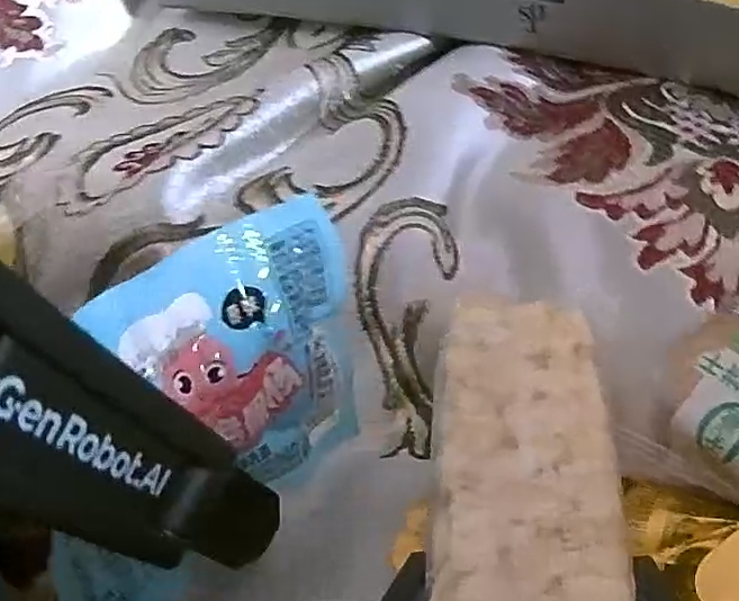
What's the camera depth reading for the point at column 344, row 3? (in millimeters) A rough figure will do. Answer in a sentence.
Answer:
Relative to the camera, the point at column 344, row 3 sits at a depth of 311 millimetres.
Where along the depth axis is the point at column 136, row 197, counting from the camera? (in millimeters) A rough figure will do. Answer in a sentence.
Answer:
The scene depth at the point at column 136, row 197 is 237 millimetres.
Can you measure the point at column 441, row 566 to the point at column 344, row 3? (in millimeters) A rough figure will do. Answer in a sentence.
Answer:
As the crow flies, the point at column 441, row 566 to the point at column 344, row 3 is 246 millimetres.
